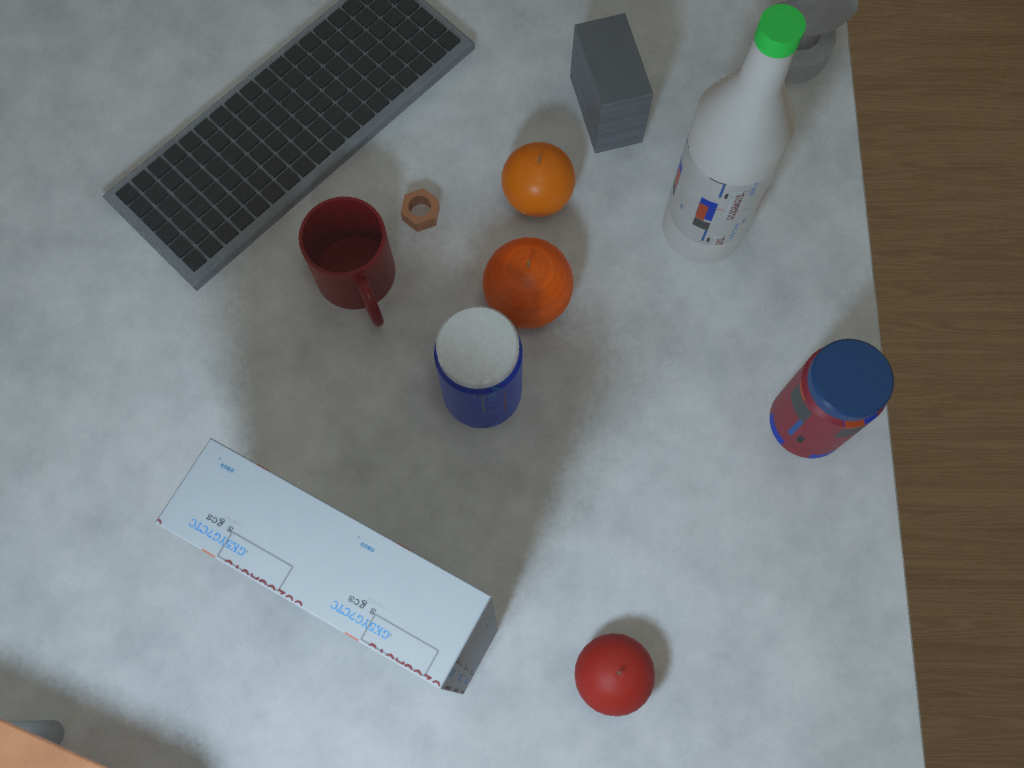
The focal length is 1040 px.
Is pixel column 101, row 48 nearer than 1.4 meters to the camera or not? Yes.
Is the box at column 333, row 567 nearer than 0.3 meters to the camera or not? No.
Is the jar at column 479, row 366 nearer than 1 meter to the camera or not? Yes.
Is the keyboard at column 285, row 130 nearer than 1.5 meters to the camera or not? Yes.
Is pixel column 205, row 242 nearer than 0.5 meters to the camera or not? No.
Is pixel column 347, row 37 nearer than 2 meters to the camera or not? Yes.
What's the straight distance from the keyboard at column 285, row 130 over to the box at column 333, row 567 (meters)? 0.524 meters.
